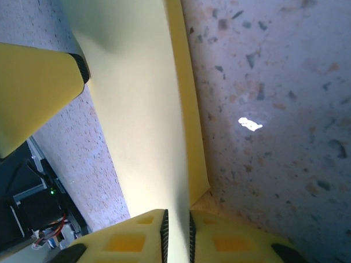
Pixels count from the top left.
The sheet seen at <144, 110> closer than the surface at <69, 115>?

yes

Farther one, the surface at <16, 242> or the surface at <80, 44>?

the surface at <16, 242>

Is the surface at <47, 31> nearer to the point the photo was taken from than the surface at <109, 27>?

no

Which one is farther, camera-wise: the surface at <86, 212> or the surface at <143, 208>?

the surface at <86, 212>

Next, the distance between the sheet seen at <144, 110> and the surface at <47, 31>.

0.132 meters

